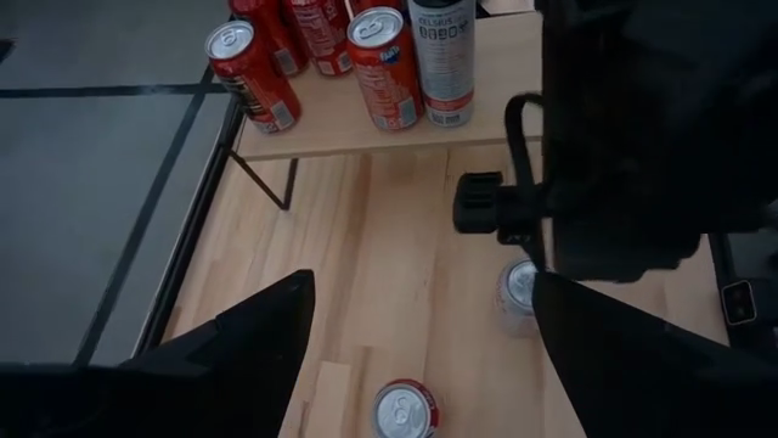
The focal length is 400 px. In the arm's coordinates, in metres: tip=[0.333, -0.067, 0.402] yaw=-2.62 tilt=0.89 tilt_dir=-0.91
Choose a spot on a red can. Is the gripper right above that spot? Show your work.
Red can: pixel (314, 23)
Where the gripper would land: (461, 412)
Error right in the image ≈ -0.127 m
Error up in the image ≈ 0.381 m
Image right, in the arm's axes = (cos(yaw), sin(yaw)) = (cos(-2.62), sin(-2.62)) = (-0.867, -0.498)
Image up, in the arm's axes = (-sin(yaw), cos(yaw)) = (0.498, -0.867)
Move = error right * image right + error up * image up = -0.127 * (-0.867, -0.498) + 0.381 * (0.498, -0.867) = (0.300, -0.267) m
Goal = tip + move = (0.333, -0.067) + (0.300, -0.267) = (0.633, -0.334) m
Distance to move = sqrt(0.300^2 + (-0.267)^2) = 0.402 m
Lined up (within 0.02 m)? 0.402 >= 0.02, so no
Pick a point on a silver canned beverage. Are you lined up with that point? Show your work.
Silver canned beverage: pixel (517, 278)
Where the gripper would land: (461, 412)
Error right in the image ≈ 0.067 m
Error up in the image ≈ 0.110 m
Image right, in the arm's axes = (cos(yaw), sin(yaw)) = (cos(-2.62), sin(-2.62)) = (-0.867, -0.498)
Image up, in the arm's axes = (-sin(yaw), cos(yaw)) = (0.498, -0.867)
Move = error right * image right + error up * image up = 0.067 * (-0.867, -0.498) + 0.110 * (0.498, -0.867) = (-0.003, -0.129) m
Goal = tip + move = (0.333, -0.067) + (-0.003, -0.129) = (0.330, -0.196) m
Distance to move = sqrt((-0.003)^2 + (-0.129)^2) = 0.129 m
Lined up (within 0.02 m)? 0.129 >= 0.02, so no
